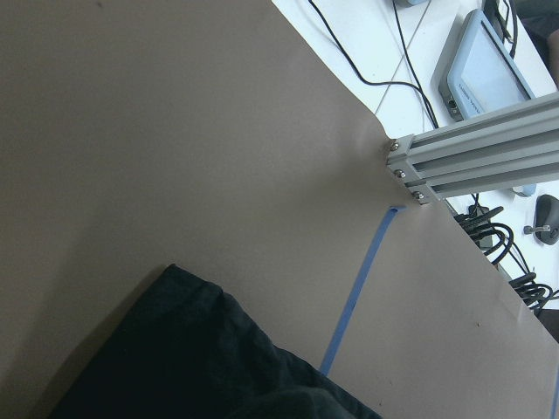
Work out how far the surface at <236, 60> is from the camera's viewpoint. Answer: About 11.9 in.
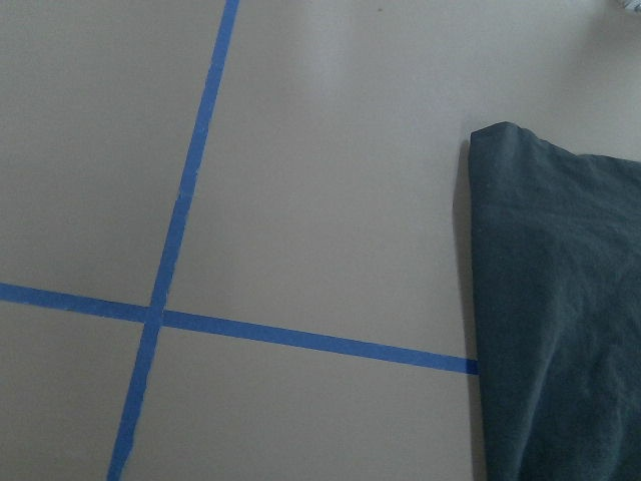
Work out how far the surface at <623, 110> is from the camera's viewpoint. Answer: About 16.7 in.
